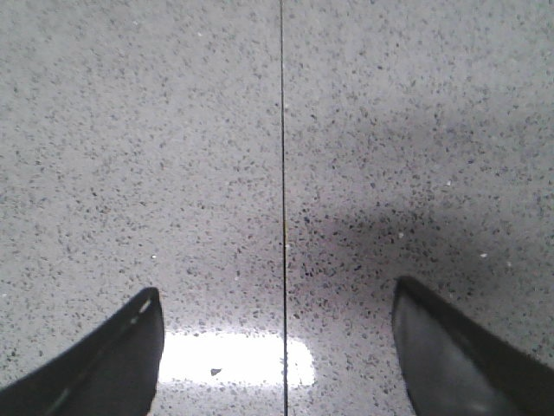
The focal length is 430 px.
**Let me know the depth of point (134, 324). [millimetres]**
92mm.

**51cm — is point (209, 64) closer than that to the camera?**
Yes.

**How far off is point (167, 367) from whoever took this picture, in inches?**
9.8in.

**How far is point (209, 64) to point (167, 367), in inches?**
7.3in.

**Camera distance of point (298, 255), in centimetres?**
25.0cm.

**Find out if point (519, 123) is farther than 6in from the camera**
Yes.

